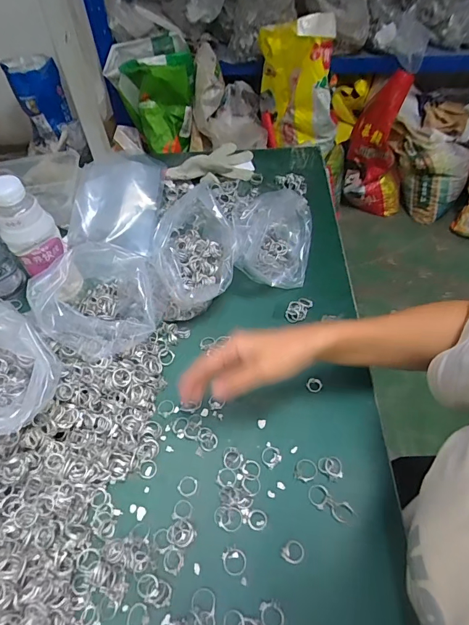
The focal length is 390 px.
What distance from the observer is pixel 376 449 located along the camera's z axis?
0.449m

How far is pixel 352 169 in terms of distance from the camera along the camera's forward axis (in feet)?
5.652

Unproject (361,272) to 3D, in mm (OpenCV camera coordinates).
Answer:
(476, -149, 1460)

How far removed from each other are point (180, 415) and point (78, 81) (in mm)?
599

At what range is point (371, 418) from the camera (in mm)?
474

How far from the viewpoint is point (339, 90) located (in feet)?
5.482

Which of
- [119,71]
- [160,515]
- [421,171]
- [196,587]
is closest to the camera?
[196,587]

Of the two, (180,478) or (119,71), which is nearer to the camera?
(180,478)

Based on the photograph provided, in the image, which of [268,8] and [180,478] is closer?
[180,478]

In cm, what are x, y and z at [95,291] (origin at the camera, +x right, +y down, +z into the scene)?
(-20.9, -3.1, 58.6)

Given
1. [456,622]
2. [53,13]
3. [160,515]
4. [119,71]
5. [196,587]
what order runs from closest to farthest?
1. [456,622]
2. [196,587]
3. [160,515]
4. [53,13]
5. [119,71]

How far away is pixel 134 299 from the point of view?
58.0cm

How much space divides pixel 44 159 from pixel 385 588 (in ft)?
2.848

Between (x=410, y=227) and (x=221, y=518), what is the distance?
5.424ft

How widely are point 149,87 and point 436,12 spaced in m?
1.129

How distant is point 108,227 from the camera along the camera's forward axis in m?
0.684

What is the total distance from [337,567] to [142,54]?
185.1 centimetres

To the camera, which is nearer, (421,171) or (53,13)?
(53,13)

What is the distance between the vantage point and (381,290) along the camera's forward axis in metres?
1.435

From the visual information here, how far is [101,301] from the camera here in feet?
1.853

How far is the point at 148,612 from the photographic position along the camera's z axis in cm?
36.6

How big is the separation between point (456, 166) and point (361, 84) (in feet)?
1.760

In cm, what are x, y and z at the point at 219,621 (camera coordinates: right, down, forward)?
(-1.4, 28.5, 35.9)
